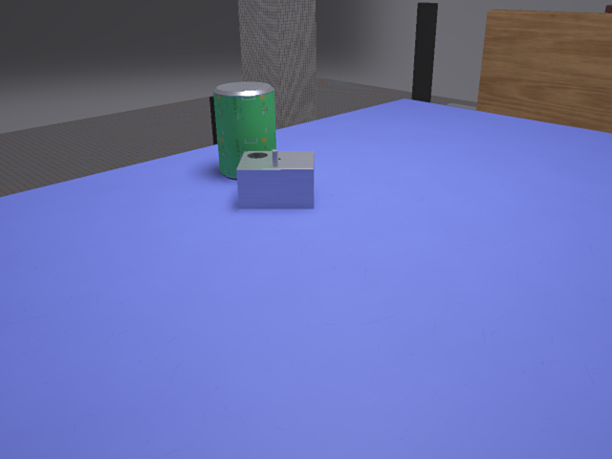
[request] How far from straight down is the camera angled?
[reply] 66 deg
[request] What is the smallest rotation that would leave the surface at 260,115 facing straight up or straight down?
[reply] 90 deg
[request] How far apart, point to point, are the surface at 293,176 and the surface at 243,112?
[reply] 11.9 centimetres
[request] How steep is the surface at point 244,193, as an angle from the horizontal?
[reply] 90 deg
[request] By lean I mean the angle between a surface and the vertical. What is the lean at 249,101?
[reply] 0 deg
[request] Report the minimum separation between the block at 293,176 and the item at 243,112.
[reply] 2.2 centimetres
